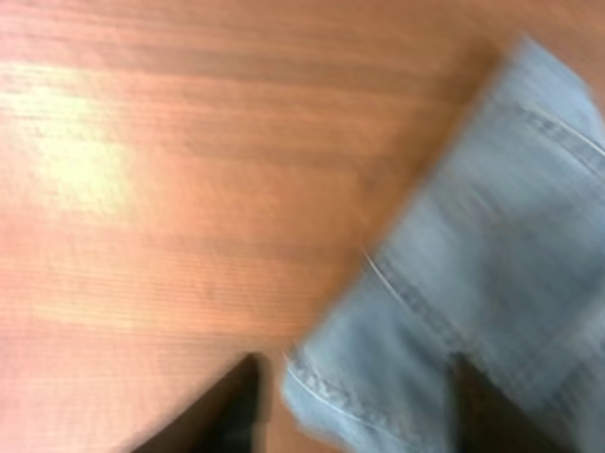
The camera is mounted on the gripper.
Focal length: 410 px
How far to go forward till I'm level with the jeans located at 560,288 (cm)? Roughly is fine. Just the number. 14
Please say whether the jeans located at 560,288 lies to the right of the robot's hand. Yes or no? yes
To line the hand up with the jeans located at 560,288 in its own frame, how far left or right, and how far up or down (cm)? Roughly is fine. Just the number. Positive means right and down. (12, 7)
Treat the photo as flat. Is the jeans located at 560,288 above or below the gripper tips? above
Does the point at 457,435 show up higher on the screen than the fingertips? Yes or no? no
